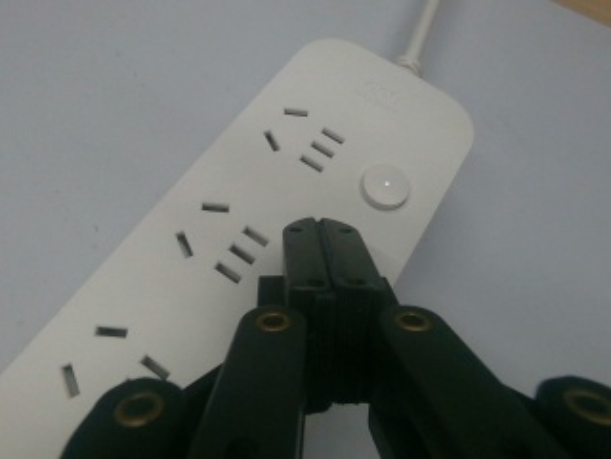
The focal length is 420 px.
What is the distance between the camera and the round white button at x=386, y=188? 12.4 cm
Determine the distance from the spot at pixel x=149, y=117 to the round white button at x=386, y=188. 9.8 cm
Give the depth of the strip at x=249, y=192 relative to the camera. 11.8 cm
What's the length of the vector from the spot at pixel x=331, y=215 to the strip at x=249, y=192? 2.4 cm
How far away does the spot at pixel x=149, y=117 sit from the point where this was shot? 15.9 cm
Next: the spot at pixel x=569, y=408 or the spot at pixel x=104, y=308, which is closer to the camera? the spot at pixel x=569, y=408
What depth would a depth sensor at the camera report for the spot at pixel x=147, y=245? 10.7 cm
